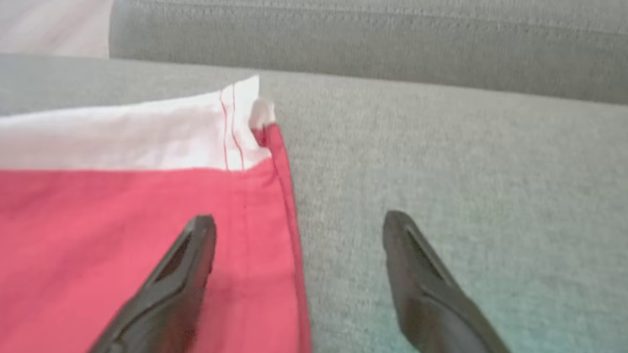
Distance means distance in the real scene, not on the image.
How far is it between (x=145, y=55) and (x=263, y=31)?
120 millimetres

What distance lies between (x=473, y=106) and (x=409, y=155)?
0.051m

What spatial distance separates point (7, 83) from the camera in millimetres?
210

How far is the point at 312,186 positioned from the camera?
0.146 m

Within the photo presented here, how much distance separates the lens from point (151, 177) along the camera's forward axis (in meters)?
0.139

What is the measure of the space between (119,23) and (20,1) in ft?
3.637

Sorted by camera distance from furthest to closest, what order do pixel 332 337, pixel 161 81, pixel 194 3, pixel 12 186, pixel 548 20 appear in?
pixel 194 3 → pixel 548 20 → pixel 161 81 → pixel 12 186 → pixel 332 337

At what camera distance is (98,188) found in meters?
0.134

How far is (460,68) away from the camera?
13.07 inches

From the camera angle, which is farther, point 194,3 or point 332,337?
point 194,3

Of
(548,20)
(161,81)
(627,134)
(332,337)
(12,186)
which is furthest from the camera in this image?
(548,20)

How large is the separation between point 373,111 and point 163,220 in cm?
10.1

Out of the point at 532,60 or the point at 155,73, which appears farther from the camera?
the point at 532,60

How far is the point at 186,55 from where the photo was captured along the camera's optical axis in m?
0.375

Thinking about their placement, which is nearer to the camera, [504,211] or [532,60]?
[504,211]

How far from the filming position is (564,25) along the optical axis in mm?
312

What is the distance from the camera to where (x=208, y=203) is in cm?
13.3

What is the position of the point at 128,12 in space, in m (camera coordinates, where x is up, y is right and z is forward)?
(0.153, -0.172, 0.381)

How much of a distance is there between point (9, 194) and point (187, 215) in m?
0.058

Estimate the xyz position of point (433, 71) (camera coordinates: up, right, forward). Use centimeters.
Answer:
(8.3, 9.4, 33.7)

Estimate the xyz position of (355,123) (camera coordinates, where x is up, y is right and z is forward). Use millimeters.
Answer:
(22, 17, 176)

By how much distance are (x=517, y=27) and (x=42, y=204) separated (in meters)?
0.326

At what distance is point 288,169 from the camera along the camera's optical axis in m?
0.144
